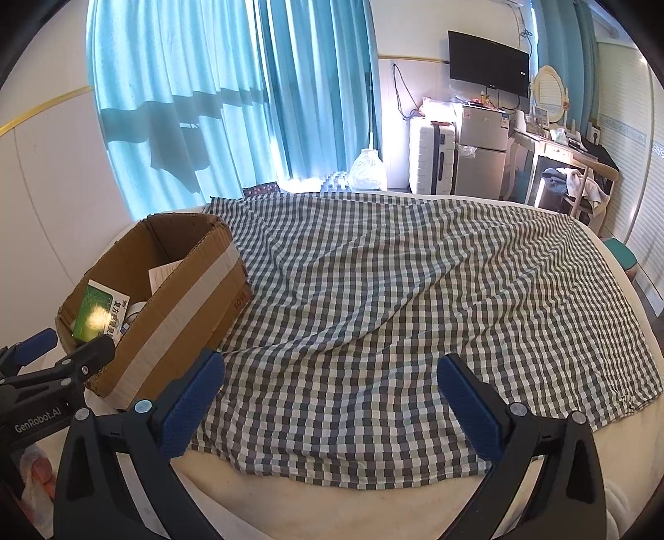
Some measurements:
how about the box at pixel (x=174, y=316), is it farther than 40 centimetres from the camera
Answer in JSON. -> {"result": false}
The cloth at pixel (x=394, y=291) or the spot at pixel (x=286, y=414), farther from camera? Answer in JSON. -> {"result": "cloth at pixel (x=394, y=291)"}
